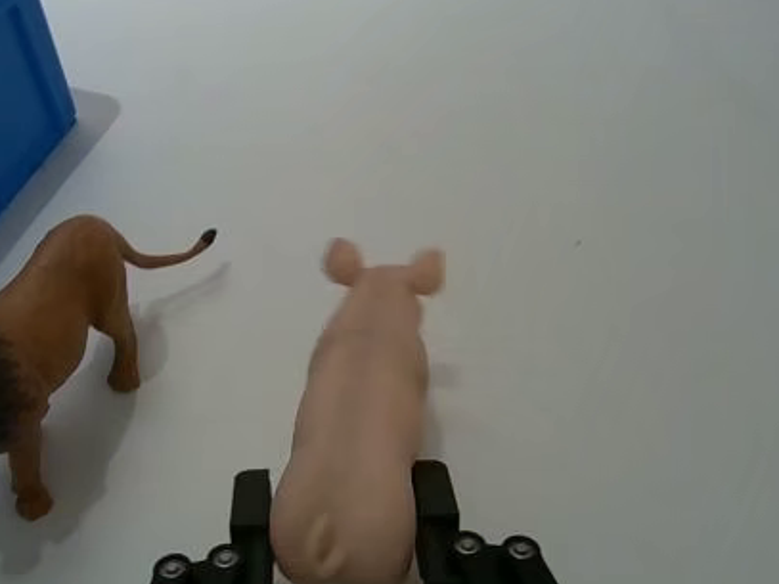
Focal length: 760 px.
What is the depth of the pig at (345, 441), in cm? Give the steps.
Actual size: about 2.8 cm
Edge pixels: (293, 438), (421, 447)
Apparent size = sqrt((421 - 293)^2 + (447 - 438)^2) = 128 px
Distance = focal length * actual size / apparent size = 760 * 2.8 / 128 = 16.6 cm
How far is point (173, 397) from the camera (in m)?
0.223
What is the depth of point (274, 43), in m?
0.350
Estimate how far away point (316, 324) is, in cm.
23.8
